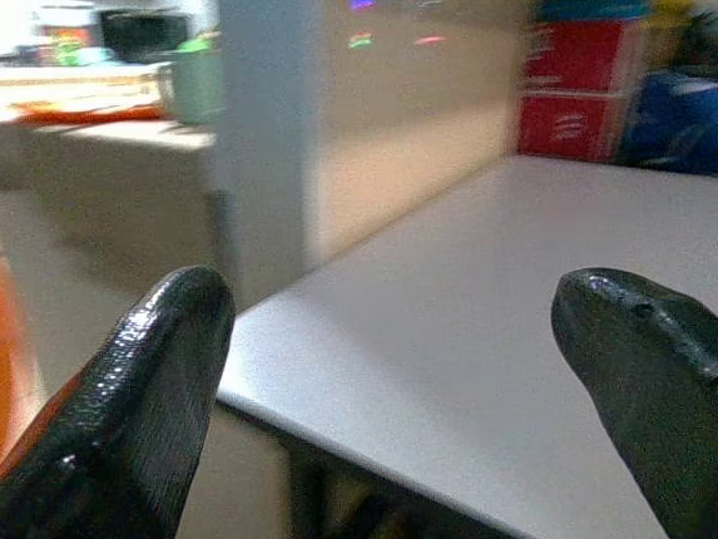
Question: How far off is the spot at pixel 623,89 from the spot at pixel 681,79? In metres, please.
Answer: roughly 0.078 metres

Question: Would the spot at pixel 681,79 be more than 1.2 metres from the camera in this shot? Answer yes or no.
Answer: no

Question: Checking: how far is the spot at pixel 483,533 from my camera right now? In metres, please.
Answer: roughly 0.200 metres

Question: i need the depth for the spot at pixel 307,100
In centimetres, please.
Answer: roughly 36.5 centimetres

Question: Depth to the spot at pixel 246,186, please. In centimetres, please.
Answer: roughly 42.9 centimetres

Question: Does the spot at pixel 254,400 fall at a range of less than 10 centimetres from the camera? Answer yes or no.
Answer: no

